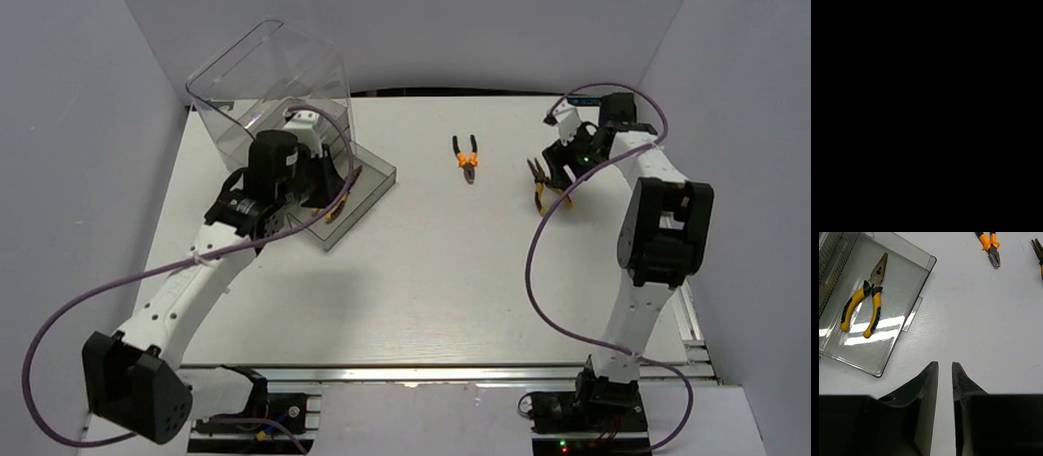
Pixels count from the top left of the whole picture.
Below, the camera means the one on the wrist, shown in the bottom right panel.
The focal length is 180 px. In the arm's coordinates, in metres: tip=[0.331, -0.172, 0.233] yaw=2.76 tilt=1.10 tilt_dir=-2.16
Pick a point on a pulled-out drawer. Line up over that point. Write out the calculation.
Pulled-out drawer: at (904, 283)
Where the gripper would land: (905, 373)
Offset right in the image ≈ -0.013 m
Offset up in the image ≈ 0.177 m
Image right, in the arm's axes = (cos(yaw), sin(yaw)) = (cos(2.76), sin(2.76)) = (-0.928, 0.372)
Image up, in the arm's axes = (-sin(yaw), cos(yaw)) = (-0.372, -0.928)
Move = offset right · image right + offset up · image up = -0.013 · (-0.928, 0.372) + 0.177 · (-0.372, -0.928) = (-0.054, -0.169) m
New position = tip + move = (0.331, -0.172) + (-0.054, -0.169) = (0.277, -0.341) m
Length of the move = √((-0.054)² + (-0.169)²) = 0.177 m
Already lined up (within 0.02 m)? 0.177 ≥ 0.02, so no
